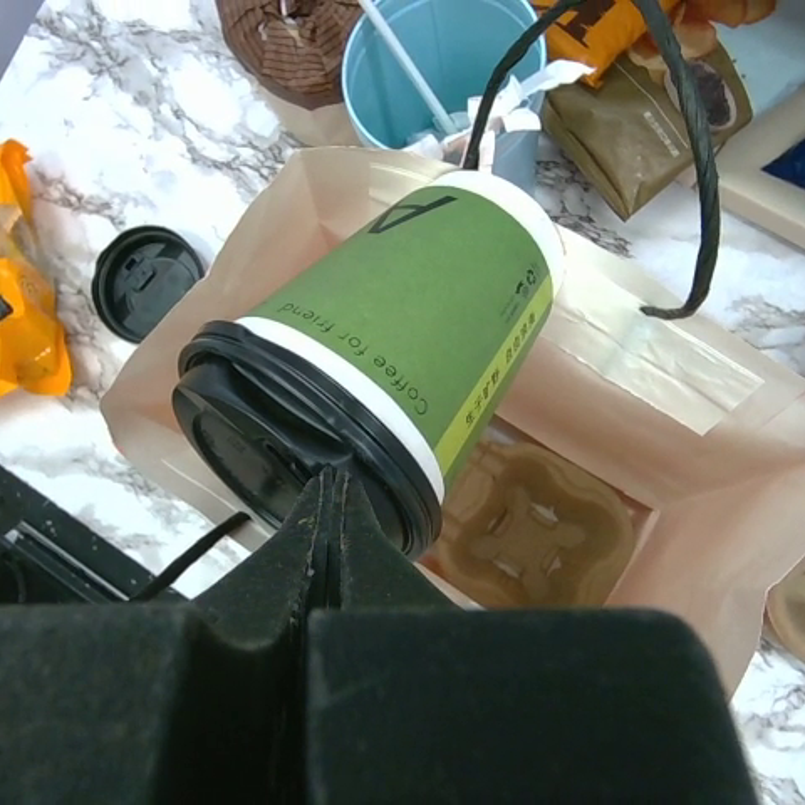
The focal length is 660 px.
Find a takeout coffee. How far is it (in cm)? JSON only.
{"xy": [371, 369], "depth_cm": 16.0}
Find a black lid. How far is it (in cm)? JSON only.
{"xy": [145, 272], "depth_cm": 52.4}
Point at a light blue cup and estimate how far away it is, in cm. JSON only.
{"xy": [453, 41], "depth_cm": 38.6}
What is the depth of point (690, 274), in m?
0.445
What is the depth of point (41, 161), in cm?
56.4
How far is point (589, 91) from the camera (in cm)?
41.2
